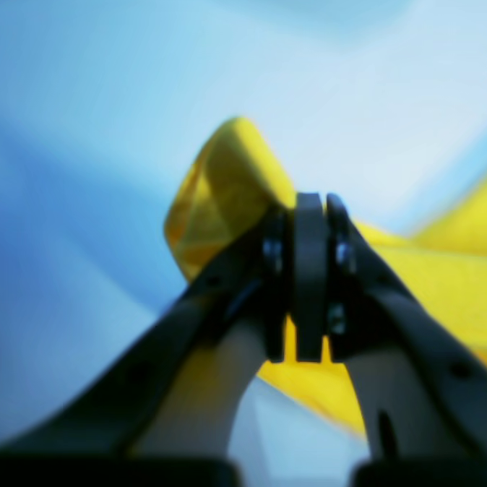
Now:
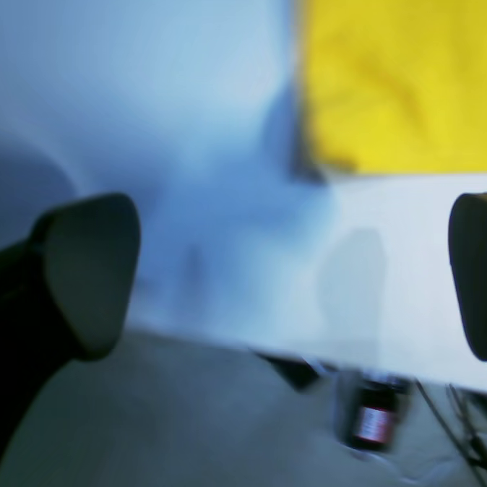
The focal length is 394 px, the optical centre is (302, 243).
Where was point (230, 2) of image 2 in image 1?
[269, 457]
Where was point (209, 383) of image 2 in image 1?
out of view
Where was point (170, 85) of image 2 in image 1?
out of view
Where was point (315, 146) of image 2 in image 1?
out of view
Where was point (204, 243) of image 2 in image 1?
out of view
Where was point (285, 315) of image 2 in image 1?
out of view
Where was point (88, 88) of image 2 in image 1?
out of view
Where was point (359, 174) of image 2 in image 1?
out of view
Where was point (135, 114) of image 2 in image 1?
out of view
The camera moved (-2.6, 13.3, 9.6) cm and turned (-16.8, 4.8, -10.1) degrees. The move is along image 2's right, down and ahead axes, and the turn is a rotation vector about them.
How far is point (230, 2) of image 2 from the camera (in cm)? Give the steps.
Match in image 1: (269, 457)
Lens distortion: small
With the camera's turn undone = (269, 457) rotated by (16.8, -4.8, 10.1) degrees = (216, 316)
Disparity in y = 316 - 2 = 314 px
Pixels from centre = 316 - 243 = 73 px
Depth = (focal length * move down - pixels from centre * move ahead) / disparity = (394 * 13.3 - 73 * 9.6) / 314 = (5240.2 - 700.8) / 314 = 4539.4 / 314 = 14.5 cm
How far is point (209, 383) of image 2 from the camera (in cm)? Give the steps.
Match in image 1: out of view, so can't triangulate
Depth by eye: about 94.1 cm
